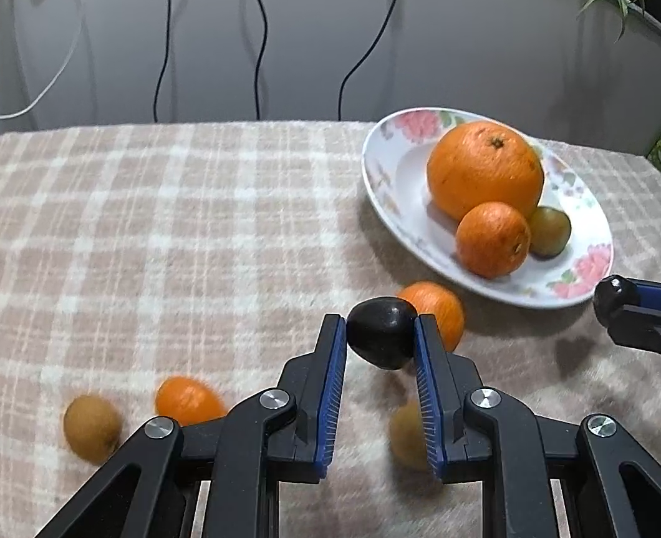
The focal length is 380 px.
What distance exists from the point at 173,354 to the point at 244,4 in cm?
36.8

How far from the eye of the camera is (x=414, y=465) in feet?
0.44

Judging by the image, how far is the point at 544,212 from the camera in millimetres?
209

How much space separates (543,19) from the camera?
38.2cm

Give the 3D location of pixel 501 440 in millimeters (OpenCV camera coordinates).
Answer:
(32, 35, 65)

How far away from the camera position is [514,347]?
0.19 m

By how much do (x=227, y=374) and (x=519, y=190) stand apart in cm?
17.5

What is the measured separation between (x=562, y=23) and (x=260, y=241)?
1.700ft

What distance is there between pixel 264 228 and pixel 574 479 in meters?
0.19

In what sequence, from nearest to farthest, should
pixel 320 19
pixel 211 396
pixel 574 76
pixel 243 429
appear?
1. pixel 243 429
2. pixel 211 396
3. pixel 320 19
4. pixel 574 76

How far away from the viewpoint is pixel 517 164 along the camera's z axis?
0.19 metres

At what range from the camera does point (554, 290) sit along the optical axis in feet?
0.59

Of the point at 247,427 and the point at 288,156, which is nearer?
the point at 247,427

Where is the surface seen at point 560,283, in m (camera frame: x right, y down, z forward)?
(0.128, 0.011, 0.189)

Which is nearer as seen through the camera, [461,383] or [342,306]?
[461,383]

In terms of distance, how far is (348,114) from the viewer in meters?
0.48

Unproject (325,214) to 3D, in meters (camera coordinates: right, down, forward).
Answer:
(-0.003, -0.032, 0.226)

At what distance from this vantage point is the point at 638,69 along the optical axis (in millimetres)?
450

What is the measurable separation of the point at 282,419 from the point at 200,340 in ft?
0.33

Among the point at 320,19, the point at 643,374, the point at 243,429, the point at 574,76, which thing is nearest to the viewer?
the point at 243,429

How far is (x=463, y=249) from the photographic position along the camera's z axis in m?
0.18

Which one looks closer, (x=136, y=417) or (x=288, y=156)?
(x=136, y=417)

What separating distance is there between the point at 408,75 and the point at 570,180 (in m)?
0.29
